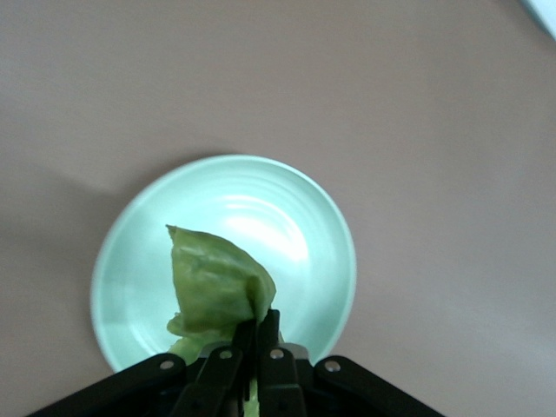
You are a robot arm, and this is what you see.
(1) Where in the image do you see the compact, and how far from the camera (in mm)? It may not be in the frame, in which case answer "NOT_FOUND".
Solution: NOT_FOUND
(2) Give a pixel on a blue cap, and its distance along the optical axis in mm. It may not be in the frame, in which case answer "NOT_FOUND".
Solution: NOT_FOUND
(3) What distance separates point x=294, y=155 from the dark-green wrinkly lettuce leaf at pixel x=213, y=288? It may not be in the frame, in which case answer "NOT_FOUND".
Solution: around 152 mm
(4) Tell me which of point x=477, y=387 and the round pale mint-green plastic plate at pixel x=129, y=261 is more distant from the lens. It may not be in the frame, in which case answer "NOT_FOUND".
Solution: point x=477, y=387
(5) Do you have the can in sight? Answer yes or no.
Solution: no
(6) which one closer to camera, point x=413, y=185 or point x=287, y=133?
Solution: point x=287, y=133
(7) dist point x=89, y=208 to point x=88, y=79?
Solution: around 83 mm
